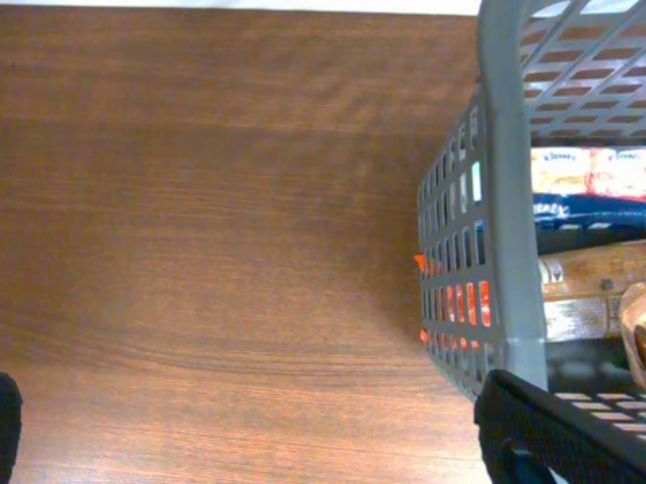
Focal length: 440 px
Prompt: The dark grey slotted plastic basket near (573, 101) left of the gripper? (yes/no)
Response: no

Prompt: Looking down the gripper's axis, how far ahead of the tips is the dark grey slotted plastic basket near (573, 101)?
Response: 28.0 centimeters

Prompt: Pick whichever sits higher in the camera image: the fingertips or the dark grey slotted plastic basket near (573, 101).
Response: the dark grey slotted plastic basket near (573, 101)

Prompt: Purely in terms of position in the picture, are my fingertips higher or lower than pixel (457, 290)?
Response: lower

